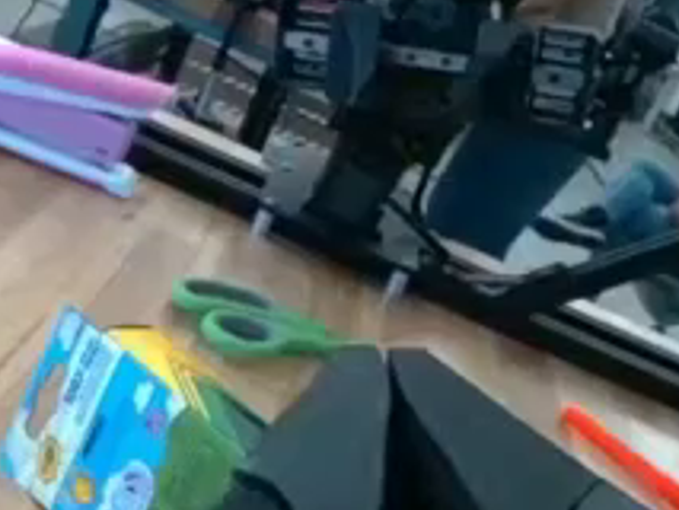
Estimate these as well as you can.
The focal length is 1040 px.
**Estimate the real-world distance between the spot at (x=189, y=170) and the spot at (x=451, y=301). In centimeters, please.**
About 22 cm

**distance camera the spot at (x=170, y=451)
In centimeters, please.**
About 36 cm

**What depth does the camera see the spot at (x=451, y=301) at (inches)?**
About 31 in

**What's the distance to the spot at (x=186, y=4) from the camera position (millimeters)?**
About 1841 mm

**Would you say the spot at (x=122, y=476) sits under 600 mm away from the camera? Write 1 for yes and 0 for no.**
1

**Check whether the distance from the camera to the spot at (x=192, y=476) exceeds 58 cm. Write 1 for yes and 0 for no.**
0

